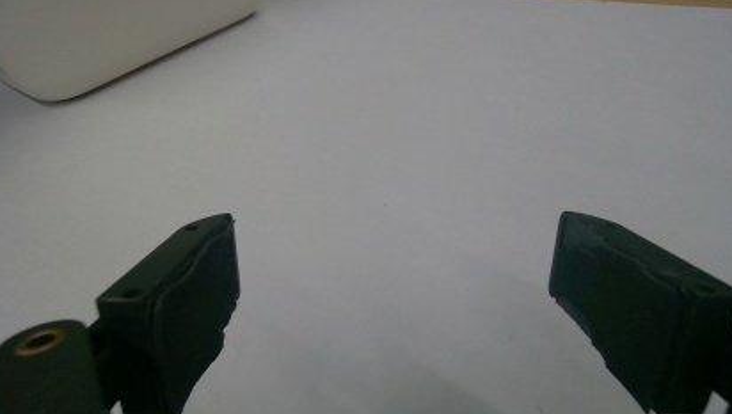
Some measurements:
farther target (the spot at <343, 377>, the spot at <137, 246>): spot at <137, 246>
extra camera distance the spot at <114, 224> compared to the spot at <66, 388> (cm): 14.9
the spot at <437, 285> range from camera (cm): 15.4
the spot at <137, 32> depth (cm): 32.1
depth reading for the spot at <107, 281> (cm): 17.3
